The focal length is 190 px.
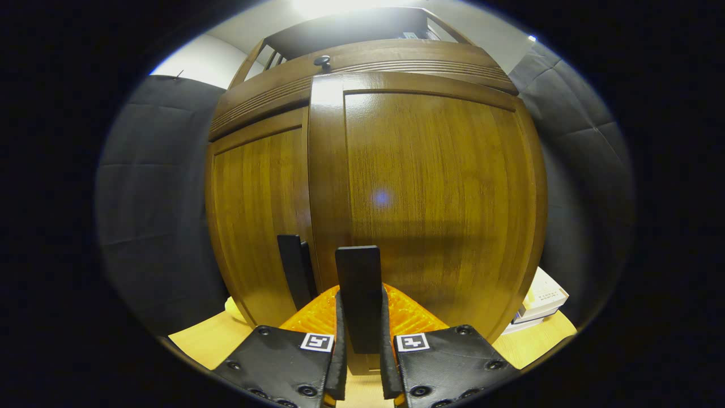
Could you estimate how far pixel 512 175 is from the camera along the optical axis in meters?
0.162

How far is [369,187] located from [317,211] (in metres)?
0.059

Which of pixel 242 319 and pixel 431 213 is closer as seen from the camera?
pixel 431 213

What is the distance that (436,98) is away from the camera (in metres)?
0.165

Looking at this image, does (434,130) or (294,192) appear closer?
(434,130)

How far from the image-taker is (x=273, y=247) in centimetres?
22.9

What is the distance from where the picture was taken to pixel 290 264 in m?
0.190

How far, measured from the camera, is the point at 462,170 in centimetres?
17.1

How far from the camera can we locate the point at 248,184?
0.748 feet

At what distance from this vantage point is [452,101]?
16.2cm

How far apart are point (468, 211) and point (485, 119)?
5.11 inches

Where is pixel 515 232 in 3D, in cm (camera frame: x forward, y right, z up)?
(16.6, 18.7, -3.3)

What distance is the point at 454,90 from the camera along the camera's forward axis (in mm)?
159

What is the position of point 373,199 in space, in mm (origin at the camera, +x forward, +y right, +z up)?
(184, 10, 10)

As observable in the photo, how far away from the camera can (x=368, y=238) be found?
187 mm

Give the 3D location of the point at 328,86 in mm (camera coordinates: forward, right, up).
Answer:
(172, -43, 168)

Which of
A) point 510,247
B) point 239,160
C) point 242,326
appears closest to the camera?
point 510,247

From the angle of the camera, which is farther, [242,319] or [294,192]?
[242,319]

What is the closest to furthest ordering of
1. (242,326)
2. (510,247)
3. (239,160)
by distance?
(510,247) < (239,160) < (242,326)

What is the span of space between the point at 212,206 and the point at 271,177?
169 mm

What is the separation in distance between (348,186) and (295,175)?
7.8 centimetres

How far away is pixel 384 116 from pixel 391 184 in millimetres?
87

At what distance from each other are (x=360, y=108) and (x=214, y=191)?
29.3 cm
